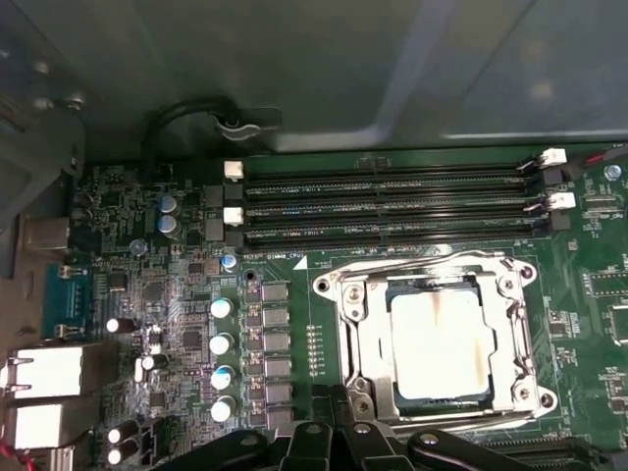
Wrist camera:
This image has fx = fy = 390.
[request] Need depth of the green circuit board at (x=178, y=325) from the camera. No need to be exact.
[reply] 7 in from the camera.
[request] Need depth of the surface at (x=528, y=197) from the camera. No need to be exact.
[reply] 7 in from the camera.
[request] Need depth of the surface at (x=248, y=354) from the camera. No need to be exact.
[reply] 7 in from the camera.
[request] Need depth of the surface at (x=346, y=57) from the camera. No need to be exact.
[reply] 5 in from the camera.
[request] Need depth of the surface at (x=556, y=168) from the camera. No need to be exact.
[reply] 7 in from the camera.
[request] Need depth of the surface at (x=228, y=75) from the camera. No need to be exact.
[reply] 5 in from the camera.
